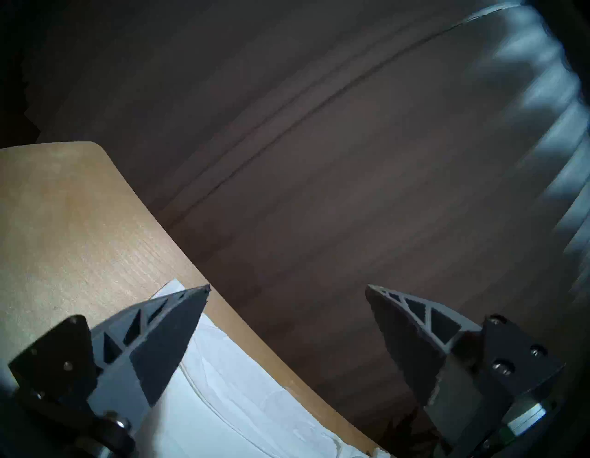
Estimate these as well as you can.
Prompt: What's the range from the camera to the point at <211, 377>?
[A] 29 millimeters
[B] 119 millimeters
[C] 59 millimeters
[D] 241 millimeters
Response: D

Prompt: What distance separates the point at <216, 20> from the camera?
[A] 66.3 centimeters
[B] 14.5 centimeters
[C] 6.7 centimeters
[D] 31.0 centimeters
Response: A

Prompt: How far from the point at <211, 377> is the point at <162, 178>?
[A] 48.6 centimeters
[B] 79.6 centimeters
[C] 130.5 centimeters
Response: B

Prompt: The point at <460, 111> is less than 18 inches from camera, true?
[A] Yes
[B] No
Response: B

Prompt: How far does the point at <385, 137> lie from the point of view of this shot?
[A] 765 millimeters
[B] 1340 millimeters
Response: A

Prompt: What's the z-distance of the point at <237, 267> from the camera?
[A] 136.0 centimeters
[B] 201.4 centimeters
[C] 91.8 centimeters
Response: C

